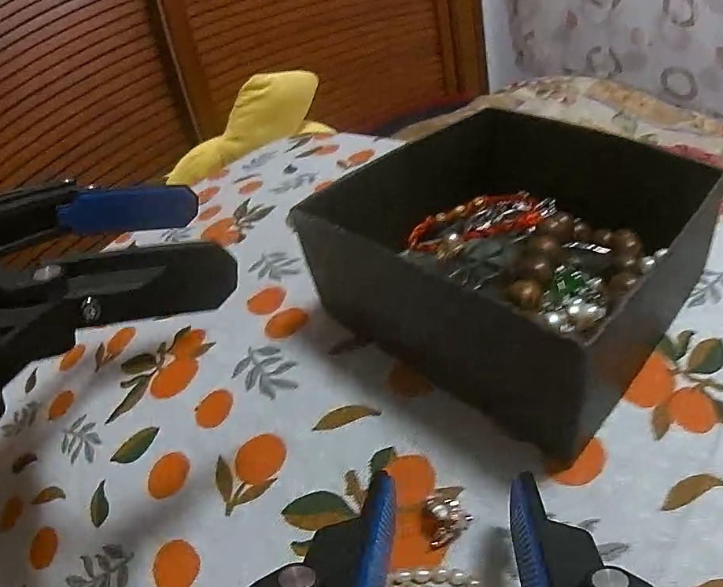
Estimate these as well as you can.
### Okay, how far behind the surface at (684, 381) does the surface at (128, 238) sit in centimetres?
22.1 centimeters

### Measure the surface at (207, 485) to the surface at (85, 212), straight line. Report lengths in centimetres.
11.9 centimeters

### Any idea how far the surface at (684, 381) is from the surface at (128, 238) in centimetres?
39.0 centimeters

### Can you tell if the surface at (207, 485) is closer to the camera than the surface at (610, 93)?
yes

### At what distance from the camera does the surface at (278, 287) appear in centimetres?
25.2 centimeters

